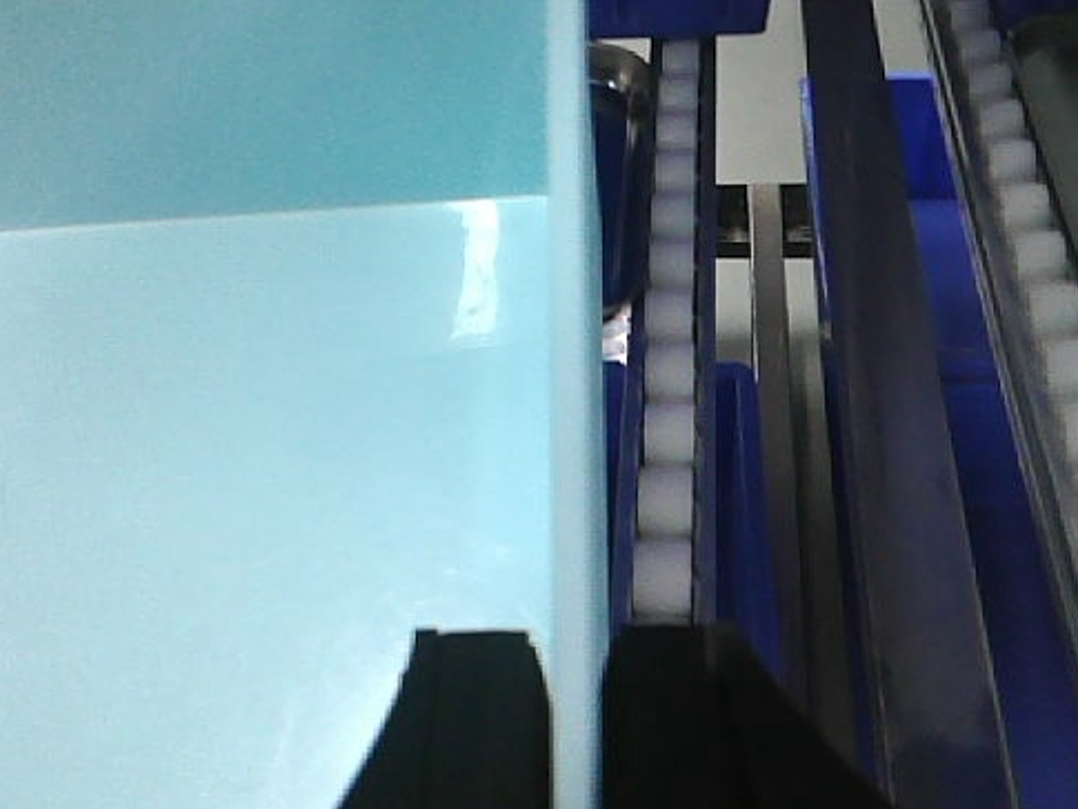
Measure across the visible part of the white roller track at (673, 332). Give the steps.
True size ≈ 2.6 cm
Edge pixels: (641, 332), (696, 333)
Apparent size = √((696 − 641)² + (333 − 332)²) = 55 px
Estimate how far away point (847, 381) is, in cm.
44.2
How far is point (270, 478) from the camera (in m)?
0.214
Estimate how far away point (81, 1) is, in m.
0.210
